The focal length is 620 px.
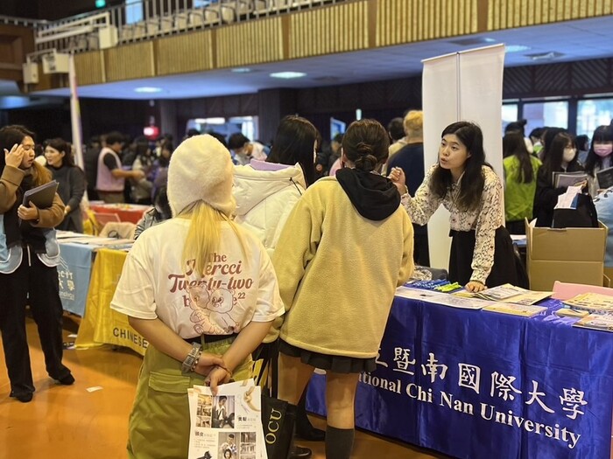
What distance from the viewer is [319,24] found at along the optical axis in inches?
330

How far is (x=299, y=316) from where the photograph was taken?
2.27 m

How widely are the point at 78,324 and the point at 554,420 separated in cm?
398

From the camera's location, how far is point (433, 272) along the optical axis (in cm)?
326

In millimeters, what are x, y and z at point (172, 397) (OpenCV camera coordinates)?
(-364, 459, 1690)

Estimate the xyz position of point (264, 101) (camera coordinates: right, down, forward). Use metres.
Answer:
(-0.91, -2.75, 13.33)

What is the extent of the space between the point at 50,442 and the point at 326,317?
1.70 metres

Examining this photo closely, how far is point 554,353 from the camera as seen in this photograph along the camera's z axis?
90.5 inches

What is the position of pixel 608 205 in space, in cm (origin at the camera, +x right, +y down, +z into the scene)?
(179, -15, 368)

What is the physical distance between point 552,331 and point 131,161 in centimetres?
782

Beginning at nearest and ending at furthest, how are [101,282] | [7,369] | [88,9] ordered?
1. [7,369]
2. [101,282]
3. [88,9]

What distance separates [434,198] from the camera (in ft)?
10.1

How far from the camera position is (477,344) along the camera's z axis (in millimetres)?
2500

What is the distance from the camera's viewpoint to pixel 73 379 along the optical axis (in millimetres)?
3803

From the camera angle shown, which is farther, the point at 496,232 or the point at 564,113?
the point at 564,113

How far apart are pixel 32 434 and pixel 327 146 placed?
7.68 meters

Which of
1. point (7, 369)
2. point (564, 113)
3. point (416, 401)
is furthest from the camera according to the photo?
point (564, 113)

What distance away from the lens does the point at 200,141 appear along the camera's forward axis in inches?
66.3

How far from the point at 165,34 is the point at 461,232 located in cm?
907

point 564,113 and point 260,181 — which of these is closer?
point 260,181

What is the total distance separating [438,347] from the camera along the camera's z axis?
8.62 ft

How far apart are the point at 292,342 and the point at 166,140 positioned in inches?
279
